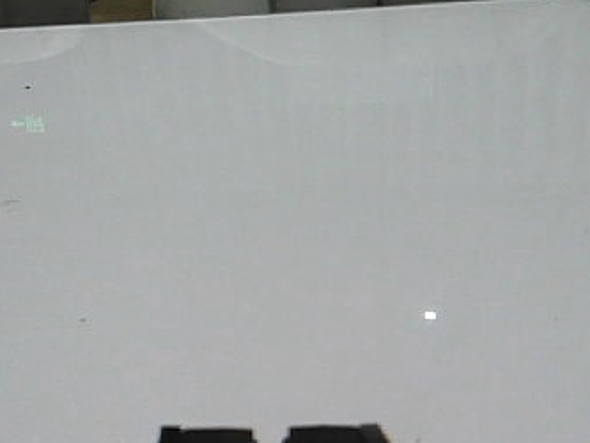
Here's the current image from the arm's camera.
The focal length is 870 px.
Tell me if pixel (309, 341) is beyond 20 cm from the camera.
Yep

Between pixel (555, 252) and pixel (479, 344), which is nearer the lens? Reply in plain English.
Out of pixel (479, 344) and pixel (555, 252), closest to the camera is pixel (479, 344).

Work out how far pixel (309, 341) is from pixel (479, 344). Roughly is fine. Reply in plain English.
In the real scene, pixel (309, 341) and pixel (479, 344) are separated by 8 cm, point to point.

